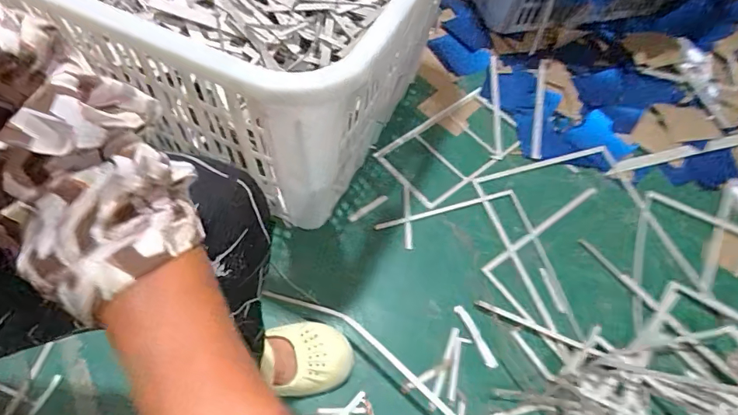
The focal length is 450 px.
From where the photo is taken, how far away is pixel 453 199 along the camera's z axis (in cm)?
84.6

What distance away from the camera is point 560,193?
0.87 metres

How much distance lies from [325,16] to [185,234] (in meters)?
0.60

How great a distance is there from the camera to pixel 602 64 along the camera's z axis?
106.3cm

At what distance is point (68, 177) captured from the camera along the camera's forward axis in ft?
0.68

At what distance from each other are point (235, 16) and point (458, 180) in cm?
48.4

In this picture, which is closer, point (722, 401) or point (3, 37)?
point (3, 37)

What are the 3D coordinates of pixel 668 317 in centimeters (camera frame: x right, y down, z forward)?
(49.9, 18.3, 75.4)

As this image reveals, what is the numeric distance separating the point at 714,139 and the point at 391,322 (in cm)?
80.5

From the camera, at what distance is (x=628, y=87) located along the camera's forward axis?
1.04 meters

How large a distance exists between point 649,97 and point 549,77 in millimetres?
228

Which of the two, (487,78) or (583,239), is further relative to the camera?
(487,78)

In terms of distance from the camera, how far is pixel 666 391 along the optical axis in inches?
26.12

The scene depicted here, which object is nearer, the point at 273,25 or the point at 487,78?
the point at 273,25

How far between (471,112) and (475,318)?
0.46 m

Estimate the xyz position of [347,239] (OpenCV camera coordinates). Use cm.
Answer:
(-3.8, 5.7, 79.7)

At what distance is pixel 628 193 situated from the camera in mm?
892

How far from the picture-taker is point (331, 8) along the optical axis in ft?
2.40

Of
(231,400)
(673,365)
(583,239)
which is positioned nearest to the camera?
(231,400)

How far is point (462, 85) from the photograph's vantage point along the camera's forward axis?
3.319 feet

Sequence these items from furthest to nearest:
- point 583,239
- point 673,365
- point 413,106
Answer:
point 413,106 > point 583,239 > point 673,365

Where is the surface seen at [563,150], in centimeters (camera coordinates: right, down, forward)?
(39.9, -11.7, 92.7)

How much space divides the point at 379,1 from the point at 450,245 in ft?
1.46
